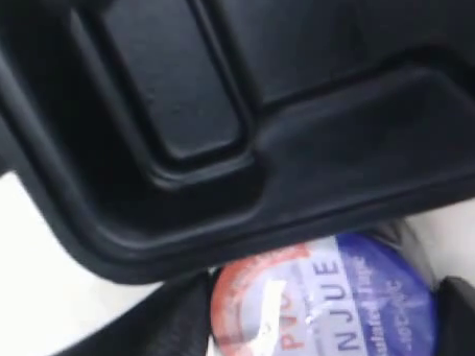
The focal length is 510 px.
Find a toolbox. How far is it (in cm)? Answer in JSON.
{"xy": [293, 107], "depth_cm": 9.4}
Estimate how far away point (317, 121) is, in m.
0.092
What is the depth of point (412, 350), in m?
0.108
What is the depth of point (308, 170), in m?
0.092
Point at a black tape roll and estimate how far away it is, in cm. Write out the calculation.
Location: (324, 319)
Edges: (221, 353), (431, 300)
Size in pixels = √((431 − 221)² + (353 − 300)²) = 217 px
True size ≈ 4.6 cm
Depth = focal length × true size ÷ size in pixels = 510 × 4.6 ÷ 217 = 10.8 cm
